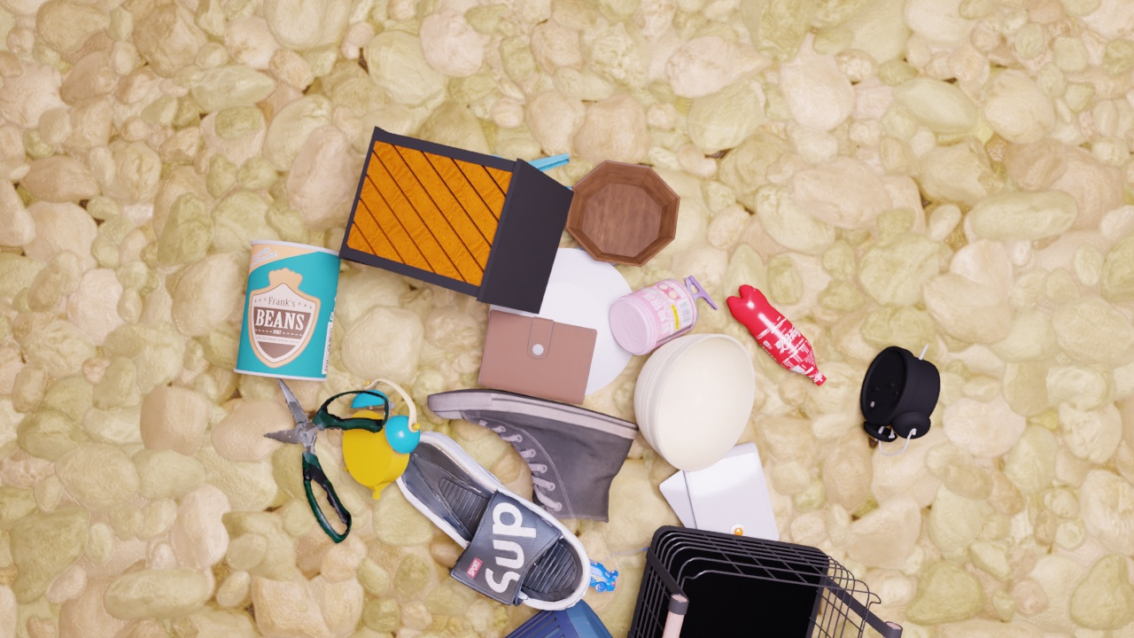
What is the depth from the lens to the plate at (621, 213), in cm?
93.1
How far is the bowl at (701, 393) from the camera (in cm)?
88.6
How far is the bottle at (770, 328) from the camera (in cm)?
91.7
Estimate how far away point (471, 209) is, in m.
0.789
